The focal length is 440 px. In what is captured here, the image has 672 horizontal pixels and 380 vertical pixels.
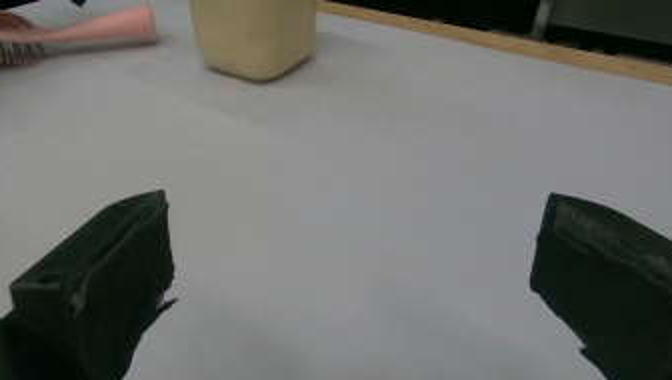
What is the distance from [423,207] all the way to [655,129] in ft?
0.610

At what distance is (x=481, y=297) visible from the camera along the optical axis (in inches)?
7.65

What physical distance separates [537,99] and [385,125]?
0.403ft

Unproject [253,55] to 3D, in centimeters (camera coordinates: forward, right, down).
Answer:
(33.0, -6.4, -10.4)

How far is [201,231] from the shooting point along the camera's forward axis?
22.1cm

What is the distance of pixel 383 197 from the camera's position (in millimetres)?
245

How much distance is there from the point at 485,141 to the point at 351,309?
0.528 ft

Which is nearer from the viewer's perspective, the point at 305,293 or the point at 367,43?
the point at 305,293

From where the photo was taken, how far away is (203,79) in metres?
0.357

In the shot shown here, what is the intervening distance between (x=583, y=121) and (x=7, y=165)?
385 mm

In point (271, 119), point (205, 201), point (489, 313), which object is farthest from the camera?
point (271, 119)

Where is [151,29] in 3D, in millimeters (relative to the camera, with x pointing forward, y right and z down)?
(397, -174, -152)

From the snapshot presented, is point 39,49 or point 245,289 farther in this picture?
point 39,49

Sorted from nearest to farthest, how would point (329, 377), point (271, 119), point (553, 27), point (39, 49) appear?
point (329, 377) → point (271, 119) → point (39, 49) → point (553, 27)

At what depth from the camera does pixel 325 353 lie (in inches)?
6.74

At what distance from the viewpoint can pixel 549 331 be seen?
7.16 inches

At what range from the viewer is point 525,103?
33.2cm

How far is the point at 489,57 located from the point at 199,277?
1.066 feet

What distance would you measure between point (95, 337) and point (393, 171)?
21.6 centimetres

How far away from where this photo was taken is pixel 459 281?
20.0cm

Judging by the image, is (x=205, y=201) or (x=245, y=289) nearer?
(x=245, y=289)

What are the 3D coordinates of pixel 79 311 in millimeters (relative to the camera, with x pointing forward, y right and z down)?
(58, -36, 17)

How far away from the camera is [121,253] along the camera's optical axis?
0.224 ft
